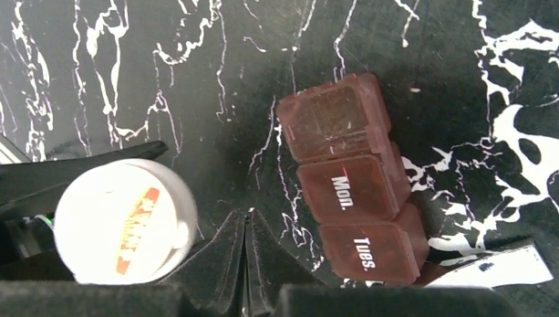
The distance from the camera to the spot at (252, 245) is 10cm.
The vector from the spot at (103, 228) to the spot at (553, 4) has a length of 15cm.
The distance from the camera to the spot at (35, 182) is 16cm.
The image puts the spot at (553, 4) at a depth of 12cm.
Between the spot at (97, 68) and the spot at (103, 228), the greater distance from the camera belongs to the spot at (97, 68).
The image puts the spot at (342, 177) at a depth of 16cm.
